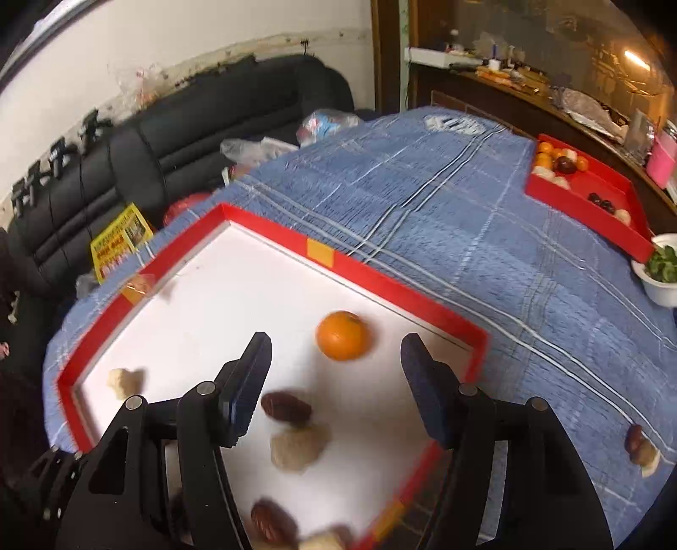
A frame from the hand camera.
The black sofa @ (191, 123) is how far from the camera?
About 0.757 metres from the camera.
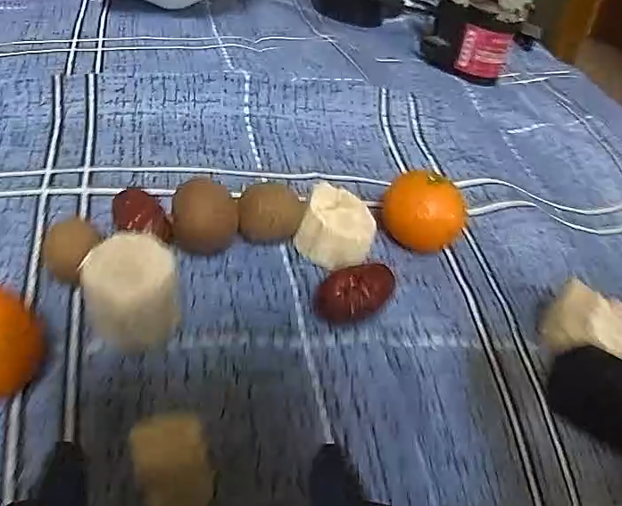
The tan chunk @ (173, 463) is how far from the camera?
About 0.112 metres from the camera.
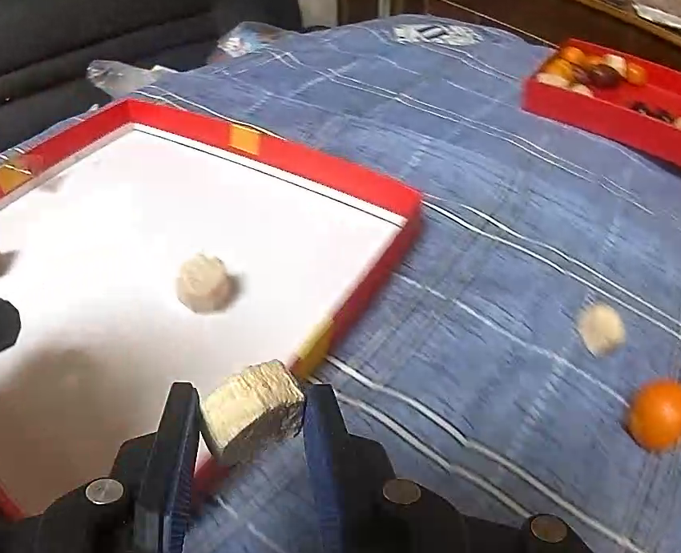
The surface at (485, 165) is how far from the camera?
About 0.350 metres from the camera.
